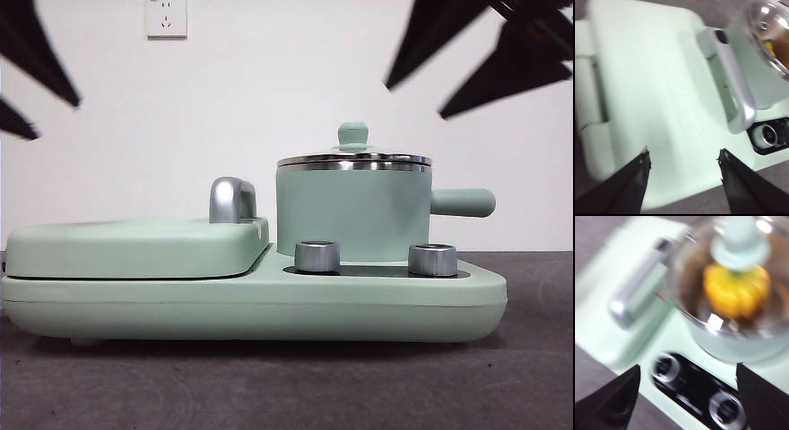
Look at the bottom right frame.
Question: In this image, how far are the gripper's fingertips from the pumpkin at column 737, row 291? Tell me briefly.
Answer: The separation between the fingertips and the pumpkin at column 737, row 291 measures 5.7 inches.

